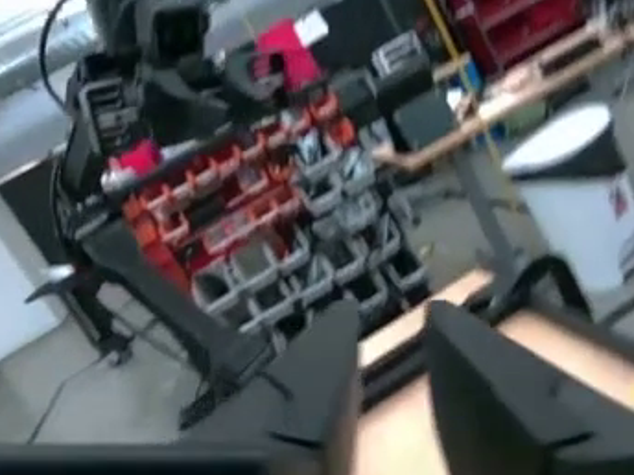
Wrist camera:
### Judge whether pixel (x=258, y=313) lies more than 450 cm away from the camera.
no

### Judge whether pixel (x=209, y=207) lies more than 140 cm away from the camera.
yes

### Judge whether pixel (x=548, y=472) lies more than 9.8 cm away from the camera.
no

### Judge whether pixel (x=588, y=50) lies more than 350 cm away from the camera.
no

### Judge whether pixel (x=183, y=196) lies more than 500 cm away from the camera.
no

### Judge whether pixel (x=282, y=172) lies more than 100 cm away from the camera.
yes

